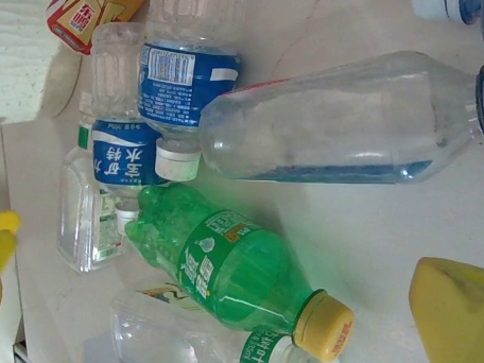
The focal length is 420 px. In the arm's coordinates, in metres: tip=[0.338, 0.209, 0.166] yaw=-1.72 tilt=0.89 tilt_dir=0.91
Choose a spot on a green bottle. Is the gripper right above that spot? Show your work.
Green bottle: at (234, 264)
Going straight down, the gripper lands at: (442, 182)
Error right in the picture ≈ -0.086 m
Error up in the picture ≈ -0.051 m
Picture right, in the arm's axes = (cos(yaw), sin(yaw)) = (cos(-1.72), sin(-1.72)) = (-0.149, -0.989)
Picture up, in the arm's axes = (-sin(yaw), cos(yaw)) = (0.989, -0.149)
Move = error right * picture right + error up * picture up = -0.086 * (-0.149, -0.989) + (-0.051) * (0.989, -0.149) = (-0.038, 0.093) m
Goal = tip + move = (0.338, 0.209) + (-0.038, 0.093) = (0.300, 0.302) m
Distance to move = sqrt((-0.038)^2 + 0.093^2) = 0.100 m
Lined up (within 0.02 m)? 0.100 >= 0.02, so no
